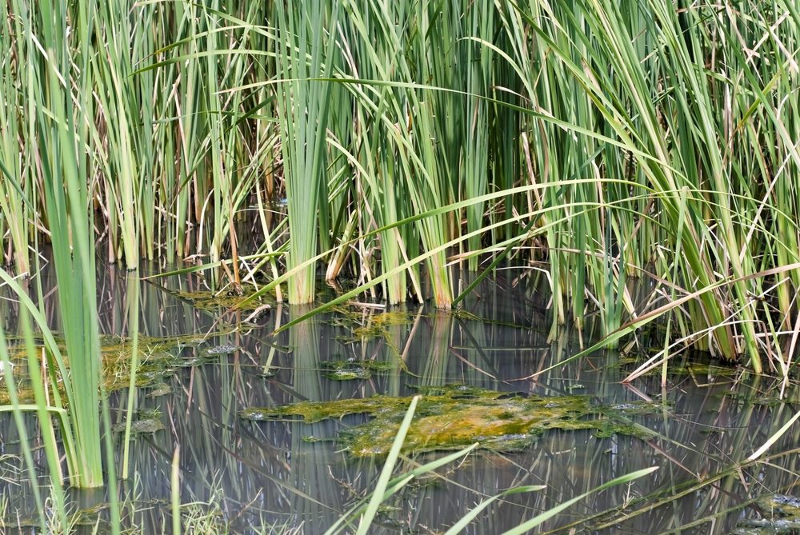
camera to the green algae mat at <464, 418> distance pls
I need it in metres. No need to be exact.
The depth is 1.82 metres.
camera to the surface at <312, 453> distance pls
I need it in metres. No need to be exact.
The depth is 1.73 metres.
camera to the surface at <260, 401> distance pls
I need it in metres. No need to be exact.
The depth is 1.89 metres.
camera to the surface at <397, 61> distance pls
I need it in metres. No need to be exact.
The depth is 2.29 metres.
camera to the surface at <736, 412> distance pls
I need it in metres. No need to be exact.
The depth is 1.86 metres.
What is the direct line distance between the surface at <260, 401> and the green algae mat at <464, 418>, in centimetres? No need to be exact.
About 30 centimetres, straight-line.
